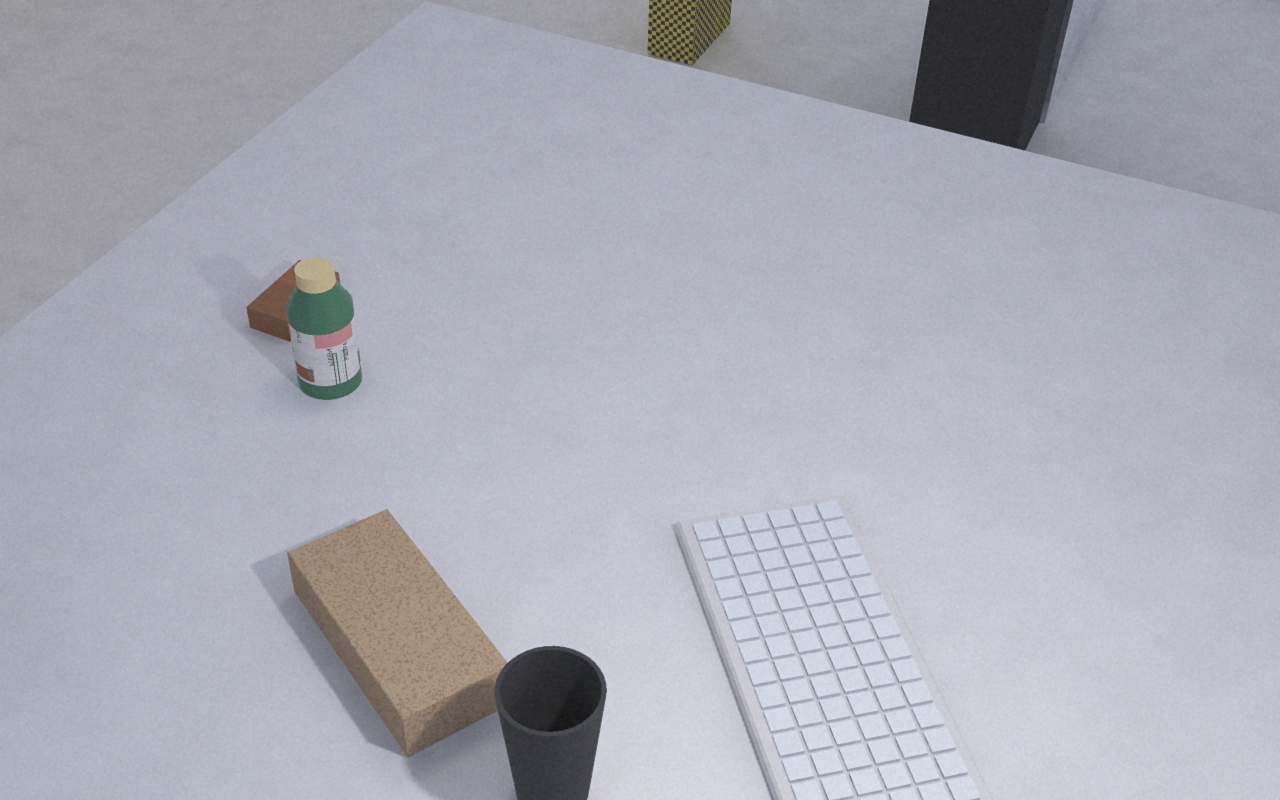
Input: At what distance from the camera does the box located at [398, 630] appear (cm)? Roughly is fine.
Output: 98
Input: What is the depth value of the bottle located at [323, 332] (cm)? Roughly is fine.
Output: 116
Input: How far is point [105, 279] from me, looking through this camera (cm)? Roughly is fine.
Output: 132
Input: Now find how far point [862, 634] is from the bottle located at [323, 332]. Answer in cm. Roughly is fine.
Output: 47
Input: Can you tell how far point [634, 502] is from the camera (cm)? Roughly is fine.
Output: 113
